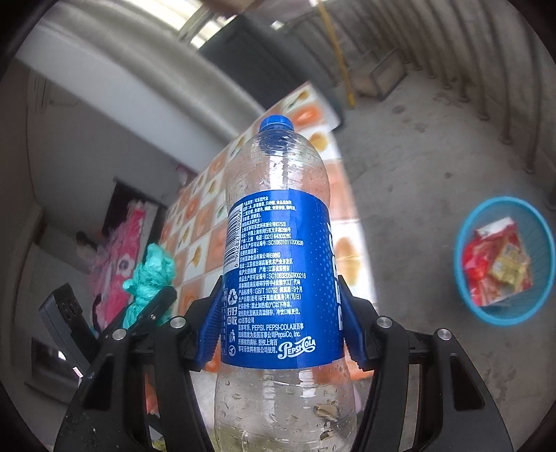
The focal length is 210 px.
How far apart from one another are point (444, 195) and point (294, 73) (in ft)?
2.57

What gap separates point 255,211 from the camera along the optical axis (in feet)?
0.34

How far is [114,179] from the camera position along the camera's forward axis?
1940 mm

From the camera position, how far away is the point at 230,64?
2.332ft

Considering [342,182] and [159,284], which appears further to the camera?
[342,182]

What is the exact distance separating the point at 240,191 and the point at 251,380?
0.10 metres

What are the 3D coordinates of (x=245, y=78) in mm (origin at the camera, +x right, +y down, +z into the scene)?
(-167, -677, 774)

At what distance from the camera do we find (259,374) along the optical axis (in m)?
0.07

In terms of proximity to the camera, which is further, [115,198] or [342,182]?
[115,198]

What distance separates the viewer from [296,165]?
116 mm

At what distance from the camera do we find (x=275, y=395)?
0.07 m

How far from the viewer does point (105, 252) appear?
2204 mm

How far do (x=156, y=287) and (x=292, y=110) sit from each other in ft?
1.35

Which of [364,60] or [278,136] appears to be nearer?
[278,136]

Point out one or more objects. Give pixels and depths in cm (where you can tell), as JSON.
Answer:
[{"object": "empty clear Pepsi bottle", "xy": [278, 243]}, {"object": "bag", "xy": [149, 278], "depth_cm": 19.3}, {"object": "blue basket", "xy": [503, 261]}]

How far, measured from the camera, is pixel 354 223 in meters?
0.24

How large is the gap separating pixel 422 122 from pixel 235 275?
980mm

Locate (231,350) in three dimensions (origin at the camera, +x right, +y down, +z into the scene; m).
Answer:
(-0.023, 0.053, 0.082)
